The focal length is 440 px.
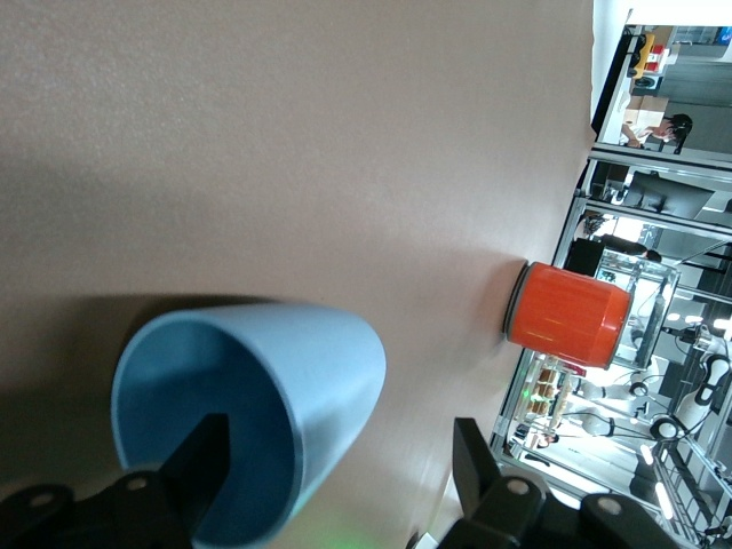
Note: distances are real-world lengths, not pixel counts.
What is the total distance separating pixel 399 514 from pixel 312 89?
58.7 centimetres

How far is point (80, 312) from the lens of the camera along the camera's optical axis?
0.14m

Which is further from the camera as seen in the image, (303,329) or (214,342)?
(214,342)

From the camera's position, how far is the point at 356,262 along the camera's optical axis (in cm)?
29.0

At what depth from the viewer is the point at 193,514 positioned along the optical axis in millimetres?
123

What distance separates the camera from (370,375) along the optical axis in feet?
0.65

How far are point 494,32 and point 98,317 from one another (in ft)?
1.25

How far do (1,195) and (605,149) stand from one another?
148.4 centimetres

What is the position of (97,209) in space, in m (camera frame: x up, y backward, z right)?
(0.021, -0.135, -0.084)

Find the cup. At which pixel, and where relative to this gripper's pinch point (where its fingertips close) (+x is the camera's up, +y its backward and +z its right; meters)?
[257,418], offset (-0.001, -0.038, -0.041)

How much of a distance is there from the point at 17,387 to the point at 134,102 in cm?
9.2

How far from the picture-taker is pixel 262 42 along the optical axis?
17.0cm

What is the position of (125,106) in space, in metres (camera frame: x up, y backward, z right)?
(0.052, -0.133, -0.074)

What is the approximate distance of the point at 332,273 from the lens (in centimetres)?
26.8

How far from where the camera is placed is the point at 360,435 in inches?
15.36

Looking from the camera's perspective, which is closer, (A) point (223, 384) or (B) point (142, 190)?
(B) point (142, 190)

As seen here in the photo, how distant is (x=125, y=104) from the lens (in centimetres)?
13.3

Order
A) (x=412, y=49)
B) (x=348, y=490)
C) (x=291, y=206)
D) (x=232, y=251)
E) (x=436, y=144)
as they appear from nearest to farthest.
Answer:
(x=232, y=251), (x=291, y=206), (x=412, y=49), (x=436, y=144), (x=348, y=490)
